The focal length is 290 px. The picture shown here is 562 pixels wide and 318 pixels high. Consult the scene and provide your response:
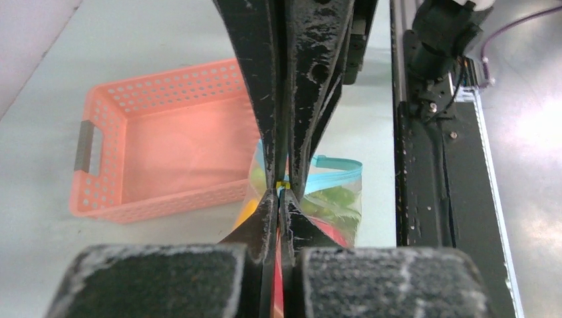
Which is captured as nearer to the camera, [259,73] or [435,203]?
[259,73]

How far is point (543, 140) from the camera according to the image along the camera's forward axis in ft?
1.417

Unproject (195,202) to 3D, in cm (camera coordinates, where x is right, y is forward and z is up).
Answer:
(-11.9, 39.7, -6.0)

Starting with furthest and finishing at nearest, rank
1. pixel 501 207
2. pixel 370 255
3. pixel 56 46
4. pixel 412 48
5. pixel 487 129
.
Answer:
1. pixel 56 46
2. pixel 412 48
3. pixel 487 129
4. pixel 501 207
5. pixel 370 255

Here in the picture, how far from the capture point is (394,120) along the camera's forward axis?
0.485m

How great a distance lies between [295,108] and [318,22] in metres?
0.040

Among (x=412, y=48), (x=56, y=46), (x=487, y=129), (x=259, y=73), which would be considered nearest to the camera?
(x=259, y=73)

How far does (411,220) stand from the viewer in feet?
1.287

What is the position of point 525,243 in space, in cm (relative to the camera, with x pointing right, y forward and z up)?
(32.1, 36.8, -11.0)

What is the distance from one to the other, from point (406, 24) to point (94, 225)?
0.656 meters

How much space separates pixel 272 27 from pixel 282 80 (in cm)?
2.6

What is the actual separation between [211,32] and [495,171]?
57.1cm

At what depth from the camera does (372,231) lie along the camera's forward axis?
1.290ft

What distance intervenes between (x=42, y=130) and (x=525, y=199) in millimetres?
791

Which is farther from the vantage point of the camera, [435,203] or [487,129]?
[487,129]

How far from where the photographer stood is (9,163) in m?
0.487

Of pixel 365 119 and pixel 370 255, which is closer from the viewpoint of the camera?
pixel 370 255

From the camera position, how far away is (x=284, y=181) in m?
0.162

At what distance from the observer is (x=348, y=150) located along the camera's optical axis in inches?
17.82

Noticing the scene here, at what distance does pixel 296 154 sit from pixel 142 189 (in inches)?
14.71

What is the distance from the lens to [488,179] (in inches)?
16.06

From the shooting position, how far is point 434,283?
31mm

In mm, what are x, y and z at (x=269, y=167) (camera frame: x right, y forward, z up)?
(-7, 157, -5)
